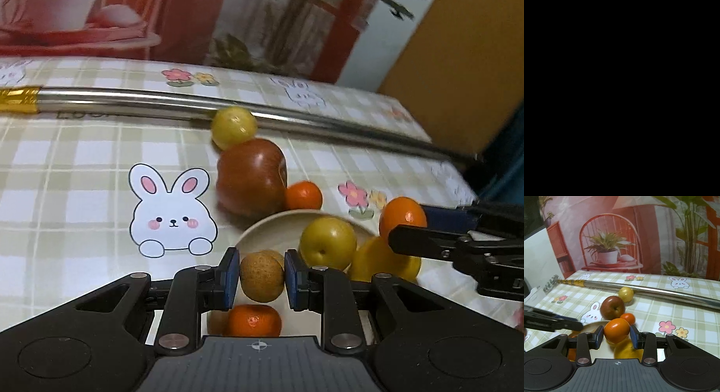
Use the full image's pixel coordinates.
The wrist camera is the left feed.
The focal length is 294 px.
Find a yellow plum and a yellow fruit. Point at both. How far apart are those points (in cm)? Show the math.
Yellow plum: pixel (328, 243), depth ≈ 21.3 cm
Yellow fruit: pixel (233, 127), depth ≈ 28.3 cm
Difference across the image ≈ 12.6 cm
Depth difference = 28.3 - 21.3 = 7.0 cm
Straight-line distance = √(difference across the image² + depth difference²) = √(12.6² + 7.0²) = 14.4 cm
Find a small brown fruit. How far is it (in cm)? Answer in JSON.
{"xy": [260, 276], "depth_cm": 14.1}
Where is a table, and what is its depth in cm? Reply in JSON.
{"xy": [50, 195], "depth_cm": 19.8}
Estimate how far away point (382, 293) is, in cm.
8.4
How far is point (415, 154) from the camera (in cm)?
47.1
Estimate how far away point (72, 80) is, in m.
0.303
